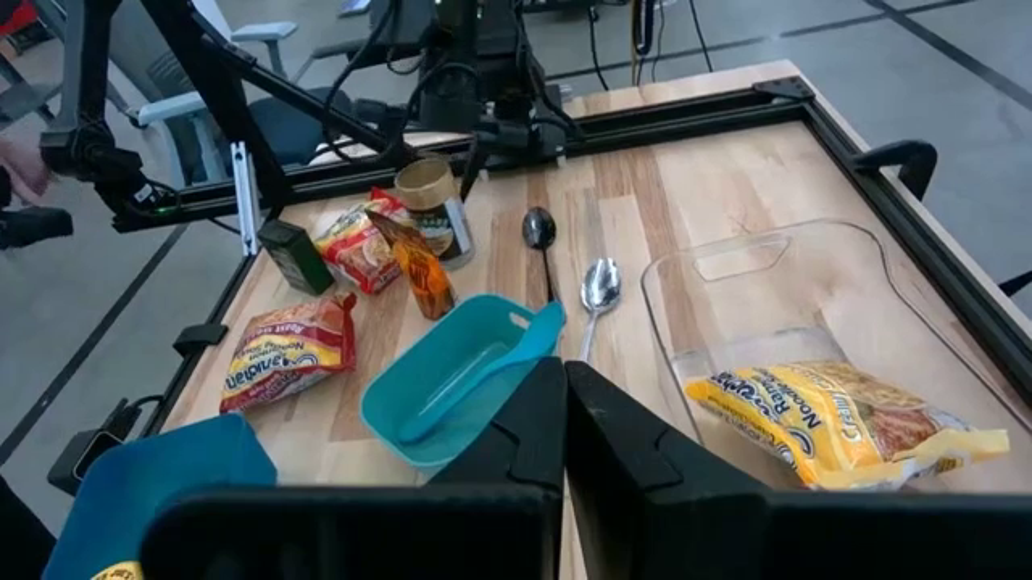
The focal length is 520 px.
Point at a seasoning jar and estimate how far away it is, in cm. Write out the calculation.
Pixel: (424, 182)
Endpoints: (416, 161), (454, 268)
Apparent span = √((454 − 416)² + (268 − 161)²) = 114 px
Real span ≈ 12.5 cm
Depth = focal length × real span ÷ apparent span = 520 × 12.5 ÷ 114 = 57.0 cm
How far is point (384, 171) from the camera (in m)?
0.750
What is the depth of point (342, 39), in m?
1.093
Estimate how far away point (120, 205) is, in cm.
77.3
